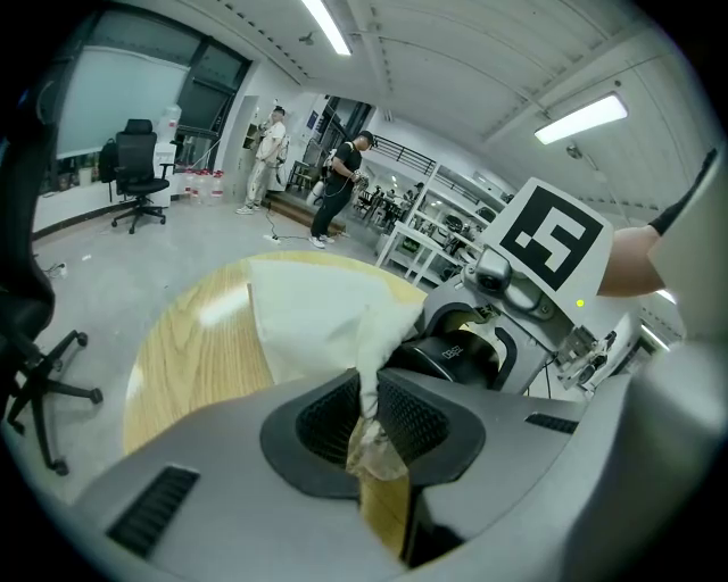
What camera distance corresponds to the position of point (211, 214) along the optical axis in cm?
181.5

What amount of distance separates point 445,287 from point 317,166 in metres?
6.013

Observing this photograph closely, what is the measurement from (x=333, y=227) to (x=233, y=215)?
5.842ft

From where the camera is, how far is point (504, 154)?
2.263 m

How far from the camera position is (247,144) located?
6.769ft

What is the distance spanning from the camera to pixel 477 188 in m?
2.270

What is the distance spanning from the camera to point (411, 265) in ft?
9.659

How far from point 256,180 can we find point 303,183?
92.11 inches

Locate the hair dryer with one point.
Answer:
(456, 354)

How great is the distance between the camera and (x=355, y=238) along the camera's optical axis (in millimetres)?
3626

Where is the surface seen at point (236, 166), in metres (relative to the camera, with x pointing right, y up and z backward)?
(-2.191, 2.045, -2.153)

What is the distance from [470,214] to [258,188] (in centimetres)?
360.2

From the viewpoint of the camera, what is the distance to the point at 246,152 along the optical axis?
2.151 metres

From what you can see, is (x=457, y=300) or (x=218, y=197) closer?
(x=457, y=300)

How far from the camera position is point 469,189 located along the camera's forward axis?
2.523 metres

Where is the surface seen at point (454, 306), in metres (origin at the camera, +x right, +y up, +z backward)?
(0.083, -0.018, -0.149)

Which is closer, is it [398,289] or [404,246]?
[398,289]

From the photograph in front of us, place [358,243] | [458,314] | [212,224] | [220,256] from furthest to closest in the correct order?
[358,243] → [212,224] → [220,256] → [458,314]
